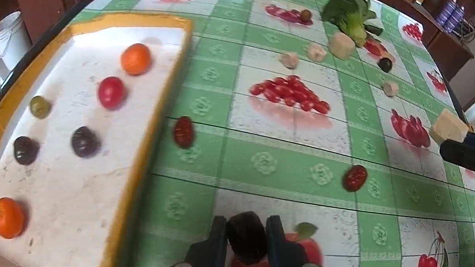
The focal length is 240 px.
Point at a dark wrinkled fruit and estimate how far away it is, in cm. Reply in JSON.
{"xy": [247, 237], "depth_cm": 10.9}
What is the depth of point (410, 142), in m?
0.279
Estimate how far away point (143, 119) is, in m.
0.210
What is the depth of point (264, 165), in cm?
21.5
